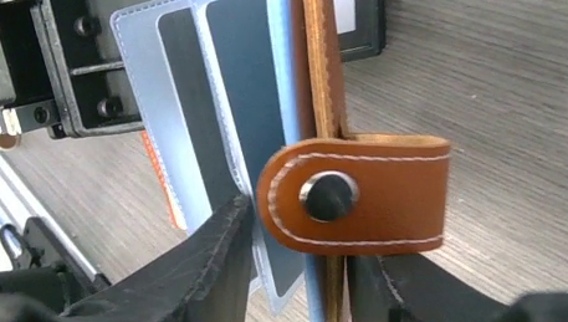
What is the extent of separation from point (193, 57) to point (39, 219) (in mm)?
480

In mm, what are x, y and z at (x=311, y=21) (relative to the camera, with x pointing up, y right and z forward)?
(29, 6, 111)

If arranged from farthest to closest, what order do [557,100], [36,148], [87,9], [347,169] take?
[36,148]
[557,100]
[87,9]
[347,169]

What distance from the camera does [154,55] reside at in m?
0.129

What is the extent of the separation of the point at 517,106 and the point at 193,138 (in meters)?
0.162

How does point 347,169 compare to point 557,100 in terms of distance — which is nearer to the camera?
point 347,169

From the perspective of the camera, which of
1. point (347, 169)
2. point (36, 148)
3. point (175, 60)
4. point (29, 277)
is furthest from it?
point (36, 148)

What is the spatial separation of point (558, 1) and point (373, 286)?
0.631 feet

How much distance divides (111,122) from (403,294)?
5.61 inches

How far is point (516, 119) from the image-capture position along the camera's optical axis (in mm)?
234

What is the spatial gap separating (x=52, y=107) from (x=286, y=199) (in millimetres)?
127

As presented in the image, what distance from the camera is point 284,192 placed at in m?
0.104

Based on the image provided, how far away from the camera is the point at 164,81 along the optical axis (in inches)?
5.18

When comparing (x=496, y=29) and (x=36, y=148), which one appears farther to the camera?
(x=36, y=148)

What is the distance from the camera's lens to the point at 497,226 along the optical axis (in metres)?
0.238

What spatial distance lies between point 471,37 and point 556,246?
102 millimetres

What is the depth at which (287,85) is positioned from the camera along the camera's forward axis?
11.6 cm

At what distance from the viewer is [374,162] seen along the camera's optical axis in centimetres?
10.2

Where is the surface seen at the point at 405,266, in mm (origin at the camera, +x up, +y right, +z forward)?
(-19, 22, 96)

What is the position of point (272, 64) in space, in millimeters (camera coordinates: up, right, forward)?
(22, -2, 123)

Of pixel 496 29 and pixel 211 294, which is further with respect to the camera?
pixel 496 29

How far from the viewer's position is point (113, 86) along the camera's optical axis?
0.199 metres

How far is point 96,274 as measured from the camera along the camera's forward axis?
472 millimetres
